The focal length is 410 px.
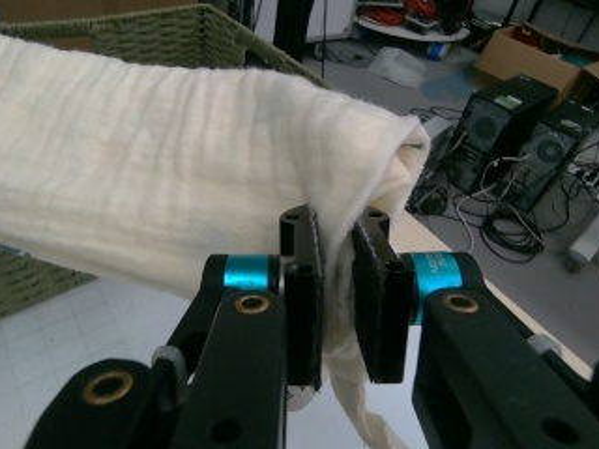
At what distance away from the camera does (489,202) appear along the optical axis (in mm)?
1599

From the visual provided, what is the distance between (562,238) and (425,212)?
51.2 centimetres

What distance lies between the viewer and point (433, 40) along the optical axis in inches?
99.75

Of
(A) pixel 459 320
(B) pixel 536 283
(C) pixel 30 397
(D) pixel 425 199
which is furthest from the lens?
(D) pixel 425 199

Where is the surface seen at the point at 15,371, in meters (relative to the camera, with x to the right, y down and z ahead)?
(-0.196, 0.101, 0.273)

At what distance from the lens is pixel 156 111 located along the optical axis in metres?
0.12

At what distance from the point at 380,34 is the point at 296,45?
5.378ft

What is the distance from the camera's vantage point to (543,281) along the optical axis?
1350mm

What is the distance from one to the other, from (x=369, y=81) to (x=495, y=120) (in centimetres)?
99.1

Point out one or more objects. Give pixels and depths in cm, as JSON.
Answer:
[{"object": "basket", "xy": [154, 36], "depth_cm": 48.9}, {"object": "cloth", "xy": [105, 159], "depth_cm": 11.6}]

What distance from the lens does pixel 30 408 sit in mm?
258

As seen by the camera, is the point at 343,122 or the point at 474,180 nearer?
the point at 343,122

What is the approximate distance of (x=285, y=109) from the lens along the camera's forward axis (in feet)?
0.36

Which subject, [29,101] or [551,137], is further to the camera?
[551,137]

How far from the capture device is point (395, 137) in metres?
0.10

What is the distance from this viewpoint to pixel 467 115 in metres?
1.50

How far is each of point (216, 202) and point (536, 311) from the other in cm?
139.6

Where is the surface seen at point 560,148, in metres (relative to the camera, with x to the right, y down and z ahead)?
(0.895, -0.260, 1.412)
